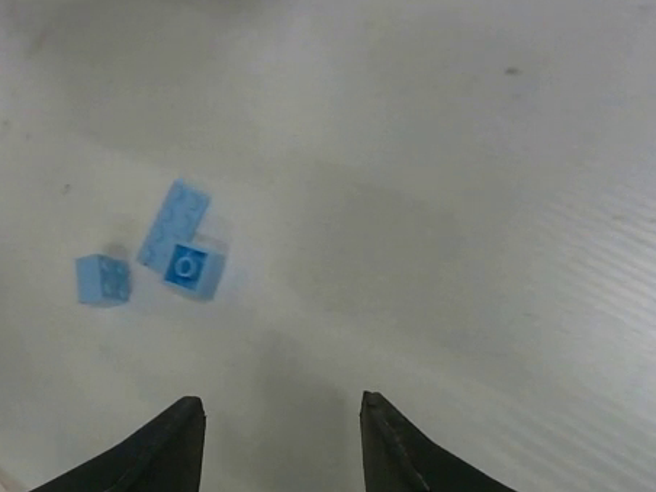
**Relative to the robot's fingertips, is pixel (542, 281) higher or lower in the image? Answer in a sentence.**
Pixel (542, 281) is higher in the image.

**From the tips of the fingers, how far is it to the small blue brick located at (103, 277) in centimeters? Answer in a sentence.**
Measured at the fingertips, my distance to the small blue brick located at (103, 277) is 8.8 cm.

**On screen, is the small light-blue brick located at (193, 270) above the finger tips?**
Yes.

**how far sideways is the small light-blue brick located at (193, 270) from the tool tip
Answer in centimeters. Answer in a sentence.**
The off-center distance of the small light-blue brick located at (193, 270) from the gripper centerline is 3.0 cm to the left.

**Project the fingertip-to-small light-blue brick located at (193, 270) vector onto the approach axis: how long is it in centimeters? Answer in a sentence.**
Only counting the approach direction, the small light-blue brick located at (193, 270) is forward of the fingertip plane by 5.6 cm.

